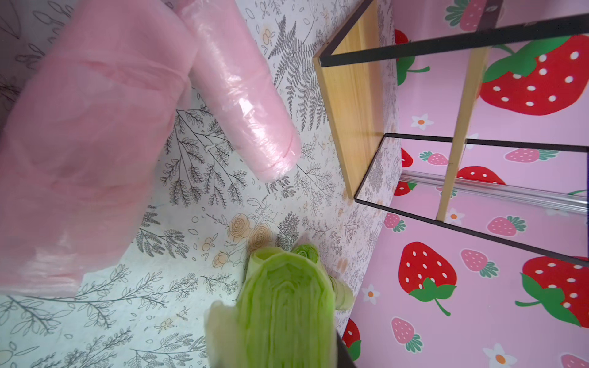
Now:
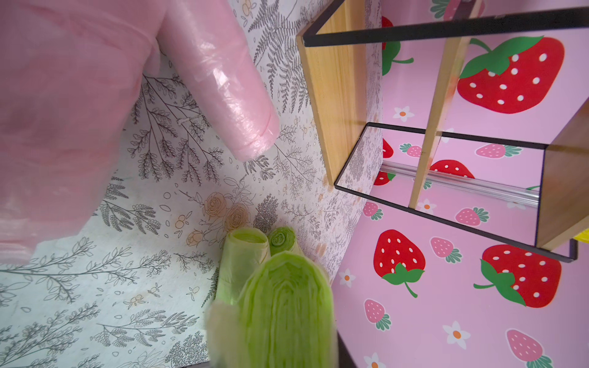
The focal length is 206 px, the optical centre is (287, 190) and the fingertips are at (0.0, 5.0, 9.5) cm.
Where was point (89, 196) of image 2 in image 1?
[129, 227]
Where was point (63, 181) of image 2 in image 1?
[107, 215]
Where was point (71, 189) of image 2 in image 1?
[113, 222]
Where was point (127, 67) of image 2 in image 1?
[164, 105]
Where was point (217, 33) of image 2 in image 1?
[243, 66]
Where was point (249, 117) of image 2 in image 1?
[272, 140]
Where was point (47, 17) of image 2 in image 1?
[99, 69]
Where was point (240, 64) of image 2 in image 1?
[264, 92]
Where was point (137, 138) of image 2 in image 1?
[169, 167]
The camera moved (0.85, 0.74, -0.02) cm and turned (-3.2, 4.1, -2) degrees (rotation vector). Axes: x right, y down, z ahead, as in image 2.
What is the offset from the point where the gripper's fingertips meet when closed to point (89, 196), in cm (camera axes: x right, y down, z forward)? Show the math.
Same point in image 1: (129, 227)
Lens distortion: small, but non-square pixels can throw off triangulation
Estimated depth ≈ 11.4 cm
Right of the camera = (x − centre x) × depth / focal length = (89 − 287) × 11.4 / 206 = -11.0 cm
Down from the camera = (y − centre y) × depth / focal length = (196 − 190) × 11.4 / 206 = 0.3 cm
From the fingertips = (right, down, depth) − fingertips = (-11.0, 0.3, 11.4) − (0.0, 5.0, 9.5) = (-11.0, -4.7, 1.9) cm
Between the fingers? no
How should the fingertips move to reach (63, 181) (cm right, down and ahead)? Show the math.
Same point in image 1: (107, 215)
Lens distortion: small
With the camera's turn undone = (107, 215) rotated by (3.2, -4.1, 2) degrees = (80, 198)
Parallax in x = 80 − 63 = 17 px
Pixels from centre = 80 − 287 = -207 px
Depth = (focal length × move right − pixels from centre × move ahead) / parallax = (206 × 0.85 − (-207) × (-0.02)) / 17 = (175.1 − 4.14) / 17 = 170.96 / 17 = 10.1 cm
Right of the camera = (x − centre x) × depth / focal length = (63 − 287) × 10.1 / 206 = -11.0 cm
Down from the camera = (y − centre y) × depth / focal length = (181 − 190) × 10.1 / 206 = -0.4 cm
From the fingertips = (right, down, depth) − fingertips = (-11.0, -0.4, 10.1) − (0.0, 5.0, 9.5) = (-11.0, -5.4, 0.6) cm
Between the fingers? no
